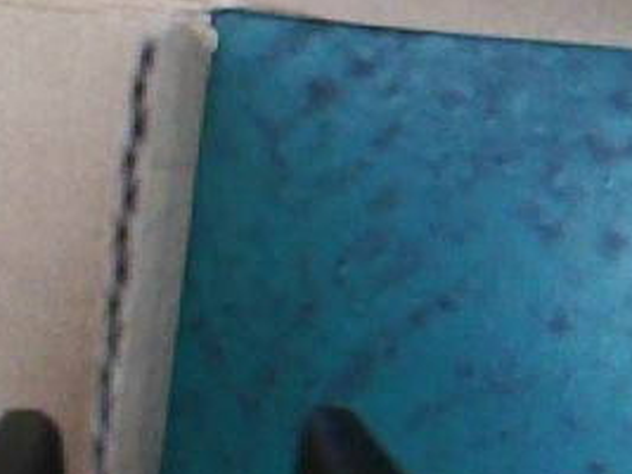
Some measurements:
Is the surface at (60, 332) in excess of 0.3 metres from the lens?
no
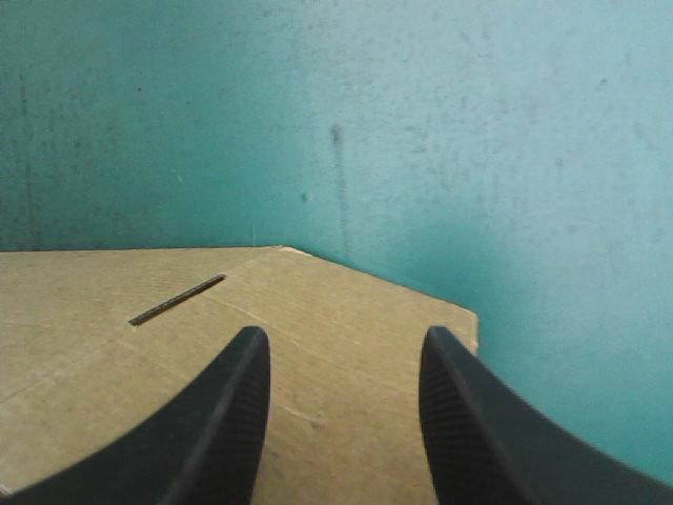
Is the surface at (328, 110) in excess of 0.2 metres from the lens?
yes
